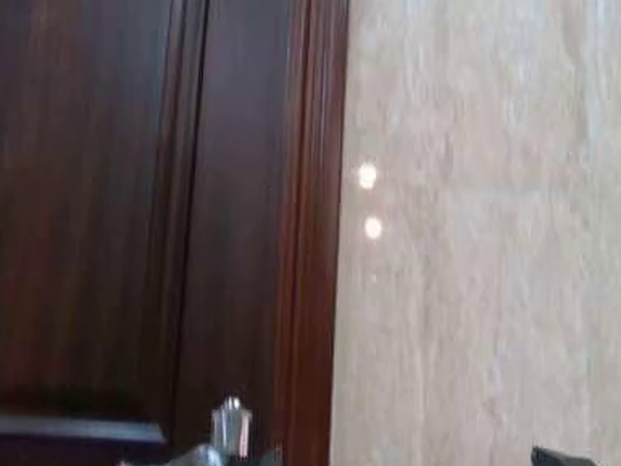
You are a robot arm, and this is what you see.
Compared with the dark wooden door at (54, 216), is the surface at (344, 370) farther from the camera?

No

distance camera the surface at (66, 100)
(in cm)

About 70.8 centimeters

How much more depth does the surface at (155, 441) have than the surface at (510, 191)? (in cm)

About 8.7 centimeters

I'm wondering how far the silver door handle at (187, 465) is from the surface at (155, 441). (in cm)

About 5.1 centimeters

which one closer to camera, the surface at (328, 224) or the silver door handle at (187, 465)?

The surface at (328, 224)

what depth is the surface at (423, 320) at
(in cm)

About 52.4 centimeters

